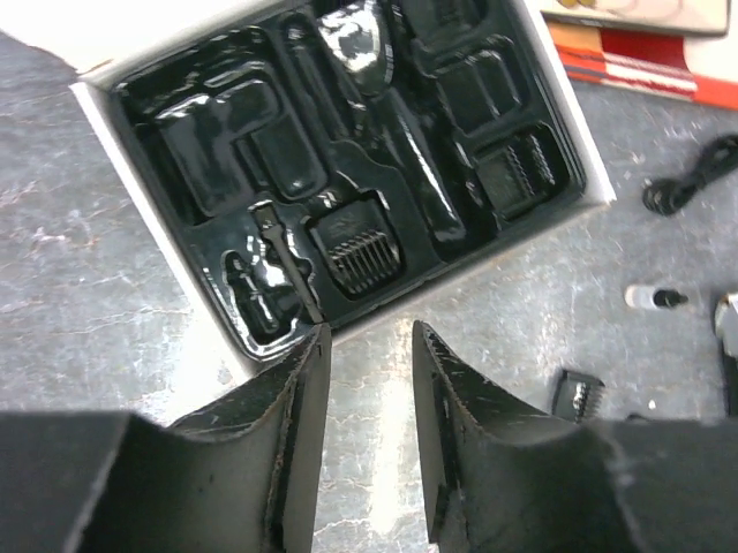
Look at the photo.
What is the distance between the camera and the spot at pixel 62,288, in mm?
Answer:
311 millimeters.
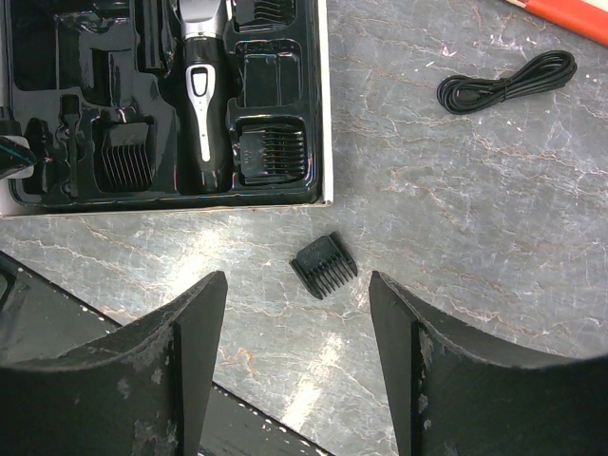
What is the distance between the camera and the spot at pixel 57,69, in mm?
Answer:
344 millimeters.
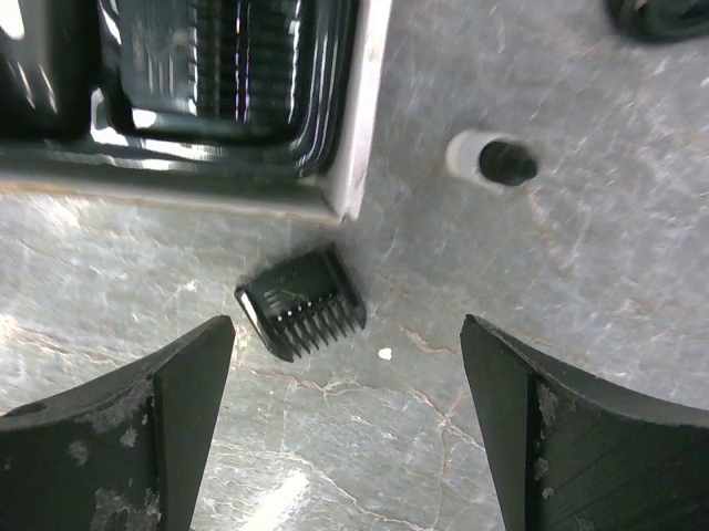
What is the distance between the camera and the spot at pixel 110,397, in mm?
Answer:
81 millimeters.
